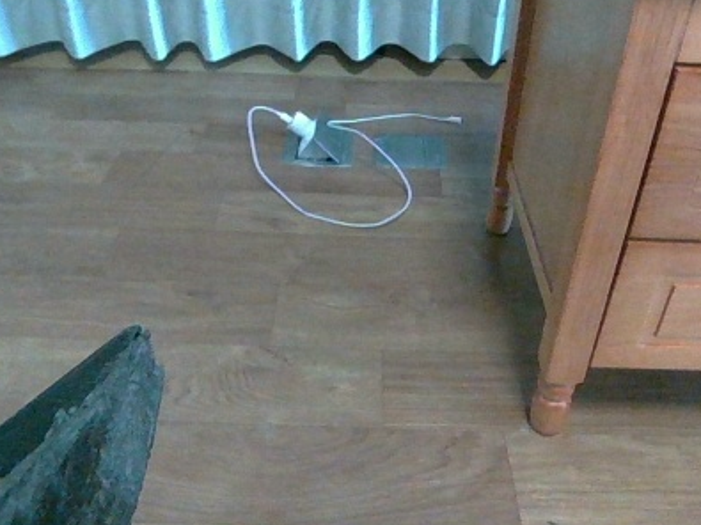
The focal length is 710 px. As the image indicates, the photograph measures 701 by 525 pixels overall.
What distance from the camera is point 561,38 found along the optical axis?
0.65m

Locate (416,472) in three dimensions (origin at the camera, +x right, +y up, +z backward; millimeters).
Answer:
(65, -207, -714)

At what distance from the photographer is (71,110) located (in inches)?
52.14

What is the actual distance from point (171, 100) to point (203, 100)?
6.1cm

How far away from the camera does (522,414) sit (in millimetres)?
772

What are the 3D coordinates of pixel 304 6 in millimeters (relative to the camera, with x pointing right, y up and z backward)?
(-93, 519, -1405)

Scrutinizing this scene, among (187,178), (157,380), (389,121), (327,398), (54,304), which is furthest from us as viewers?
(389,121)

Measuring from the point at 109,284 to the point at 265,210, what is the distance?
0.26m

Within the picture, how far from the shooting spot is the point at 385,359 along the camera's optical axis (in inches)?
33.10

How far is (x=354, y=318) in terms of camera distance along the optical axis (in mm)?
897

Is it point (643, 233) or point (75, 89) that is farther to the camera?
point (75, 89)

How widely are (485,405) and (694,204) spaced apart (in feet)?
1.10

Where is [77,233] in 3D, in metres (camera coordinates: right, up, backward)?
(-0.390, 0.043, -1.022)

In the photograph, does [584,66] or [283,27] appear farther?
[283,27]

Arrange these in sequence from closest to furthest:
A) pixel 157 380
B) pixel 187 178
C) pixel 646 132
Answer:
pixel 157 380
pixel 646 132
pixel 187 178

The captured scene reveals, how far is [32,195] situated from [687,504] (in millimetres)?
972

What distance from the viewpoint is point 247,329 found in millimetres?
880

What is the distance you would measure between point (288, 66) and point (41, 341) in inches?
34.15

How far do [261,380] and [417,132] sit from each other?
651 millimetres

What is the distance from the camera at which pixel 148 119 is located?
130.7 cm

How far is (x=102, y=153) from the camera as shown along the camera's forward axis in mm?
1200

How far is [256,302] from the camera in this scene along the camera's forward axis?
91.9cm

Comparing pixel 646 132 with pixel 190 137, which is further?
pixel 190 137
